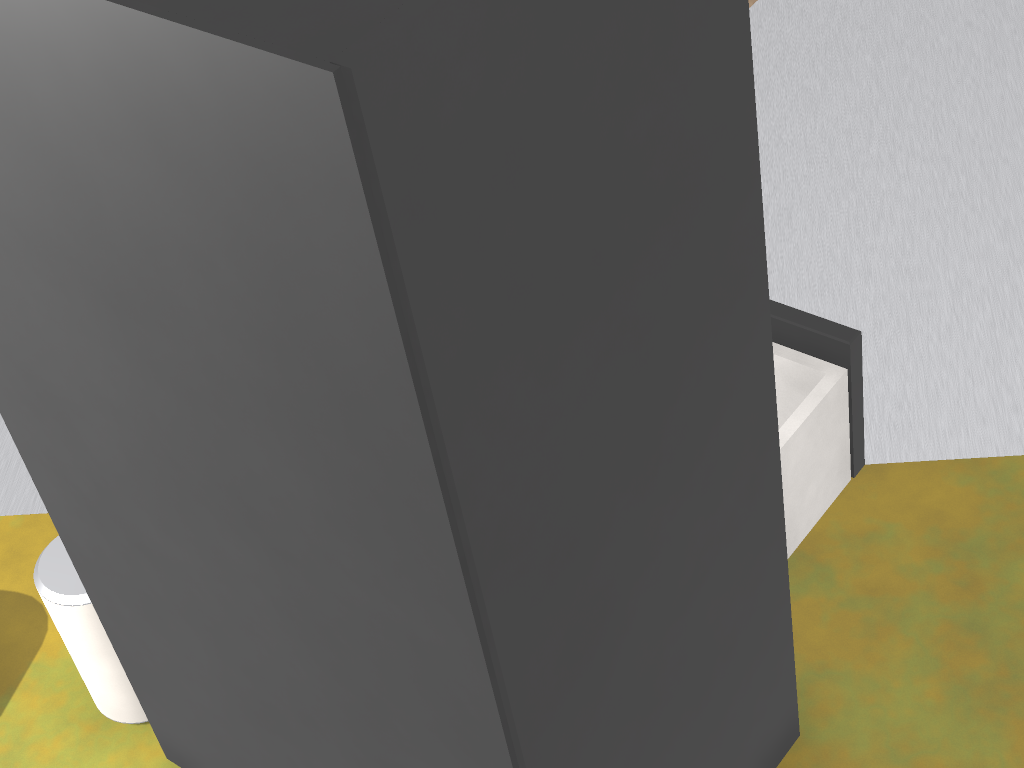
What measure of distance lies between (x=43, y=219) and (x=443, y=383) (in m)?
0.200

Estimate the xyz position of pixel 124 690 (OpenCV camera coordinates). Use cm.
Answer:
(-23.4, 18.5, 106.8)

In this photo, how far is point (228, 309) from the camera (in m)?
0.655

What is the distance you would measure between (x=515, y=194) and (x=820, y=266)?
75.60 inches

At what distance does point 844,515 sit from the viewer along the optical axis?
113.2cm

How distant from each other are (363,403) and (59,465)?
0.291 metres

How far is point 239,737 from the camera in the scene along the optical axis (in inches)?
37.80

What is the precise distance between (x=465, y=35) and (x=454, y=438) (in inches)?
5.81

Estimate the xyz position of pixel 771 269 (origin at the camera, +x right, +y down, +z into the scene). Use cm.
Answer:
(36.5, -16.1, 248.8)

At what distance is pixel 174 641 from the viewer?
3.043 feet

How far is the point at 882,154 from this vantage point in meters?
2.642

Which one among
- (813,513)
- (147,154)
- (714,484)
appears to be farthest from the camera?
(813,513)

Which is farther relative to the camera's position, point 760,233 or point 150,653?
point 150,653

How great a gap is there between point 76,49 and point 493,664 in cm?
28.9

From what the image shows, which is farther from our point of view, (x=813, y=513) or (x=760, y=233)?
(x=813, y=513)

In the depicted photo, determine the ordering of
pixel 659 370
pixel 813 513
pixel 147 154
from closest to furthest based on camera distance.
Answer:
pixel 147 154 < pixel 659 370 < pixel 813 513

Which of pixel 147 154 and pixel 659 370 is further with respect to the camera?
pixel 659 370

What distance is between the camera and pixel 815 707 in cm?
102.8

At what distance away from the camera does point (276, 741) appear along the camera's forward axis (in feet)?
3.038

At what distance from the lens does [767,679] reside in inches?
37.24

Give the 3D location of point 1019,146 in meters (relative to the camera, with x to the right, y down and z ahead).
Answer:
(0.749, -0.350, 2.606)

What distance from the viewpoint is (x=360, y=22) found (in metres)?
0.538

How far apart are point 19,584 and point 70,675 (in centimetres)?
9.8
